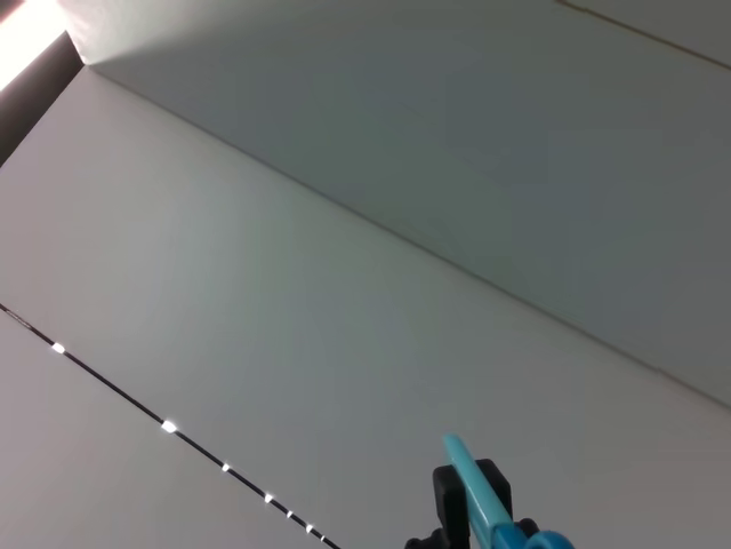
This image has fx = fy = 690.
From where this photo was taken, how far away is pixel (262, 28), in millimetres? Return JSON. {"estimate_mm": 685}
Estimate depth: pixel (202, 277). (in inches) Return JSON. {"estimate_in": 35.4}
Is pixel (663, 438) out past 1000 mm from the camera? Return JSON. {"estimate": false}
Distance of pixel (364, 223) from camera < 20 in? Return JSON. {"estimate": false}
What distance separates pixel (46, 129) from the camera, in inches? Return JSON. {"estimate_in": 40.4}
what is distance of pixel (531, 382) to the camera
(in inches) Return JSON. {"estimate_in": 30.9}
